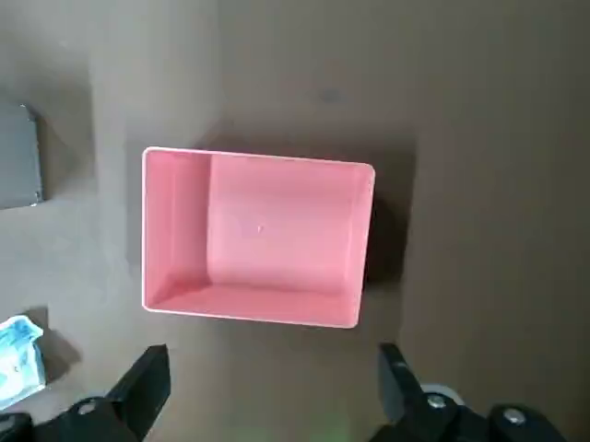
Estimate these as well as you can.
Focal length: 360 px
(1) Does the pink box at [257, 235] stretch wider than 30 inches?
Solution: No
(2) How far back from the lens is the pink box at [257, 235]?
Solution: 23.8 inches
